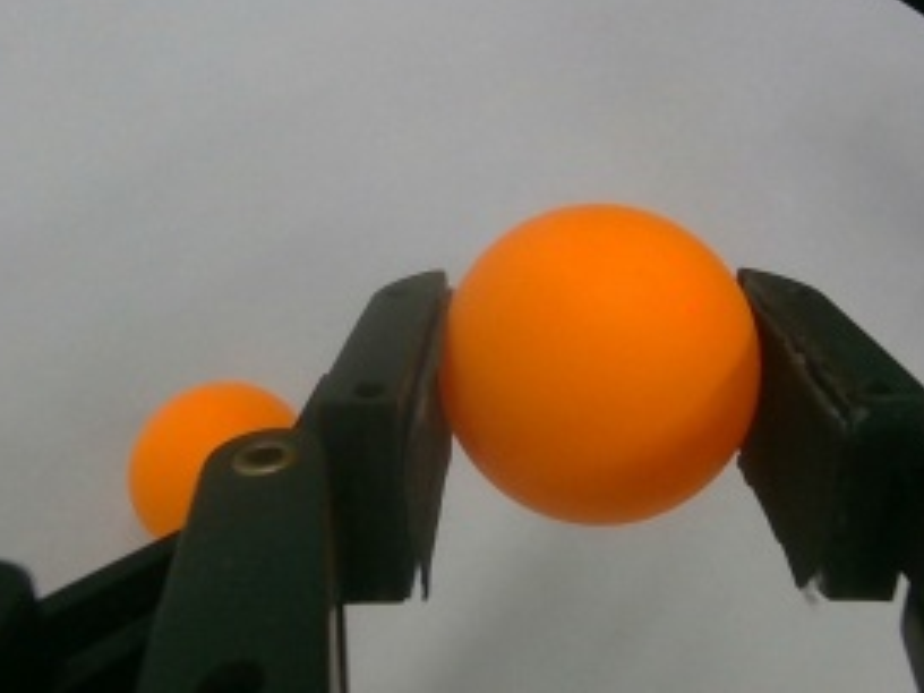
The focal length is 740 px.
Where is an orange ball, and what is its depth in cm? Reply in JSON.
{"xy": [602, 341], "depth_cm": 7.0}
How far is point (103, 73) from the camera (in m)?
0.257
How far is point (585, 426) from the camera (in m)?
0.070
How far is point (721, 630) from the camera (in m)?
0.208
